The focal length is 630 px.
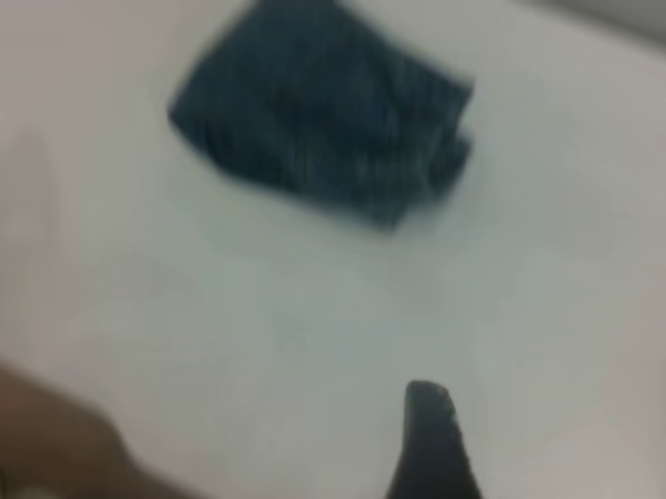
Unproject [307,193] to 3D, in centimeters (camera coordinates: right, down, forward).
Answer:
(-1.8, -5.6, 57.1)

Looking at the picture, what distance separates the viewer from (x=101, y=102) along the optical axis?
0.61 meters

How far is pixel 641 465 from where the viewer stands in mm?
516

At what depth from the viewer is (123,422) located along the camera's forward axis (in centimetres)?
51.8

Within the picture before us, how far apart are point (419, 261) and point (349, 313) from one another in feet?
0.26

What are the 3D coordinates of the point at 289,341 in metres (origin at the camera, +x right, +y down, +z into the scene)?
(-0.032, 0.074, 0.544)

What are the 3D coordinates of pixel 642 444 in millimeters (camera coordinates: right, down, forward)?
(257, 155, 521)

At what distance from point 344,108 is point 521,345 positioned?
263 millimetres

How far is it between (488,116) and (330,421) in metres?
0.33

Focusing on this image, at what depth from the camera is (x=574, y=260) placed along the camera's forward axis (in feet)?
1.88

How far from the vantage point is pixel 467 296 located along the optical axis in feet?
1.84

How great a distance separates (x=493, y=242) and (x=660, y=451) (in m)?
0.22

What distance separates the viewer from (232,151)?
1.935 feet

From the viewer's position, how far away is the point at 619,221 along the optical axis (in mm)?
586

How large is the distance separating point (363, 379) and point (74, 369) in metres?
0.24

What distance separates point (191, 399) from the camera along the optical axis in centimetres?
52.6

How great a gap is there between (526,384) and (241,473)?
0.25 m

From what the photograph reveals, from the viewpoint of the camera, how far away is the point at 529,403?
53.1 centimetres
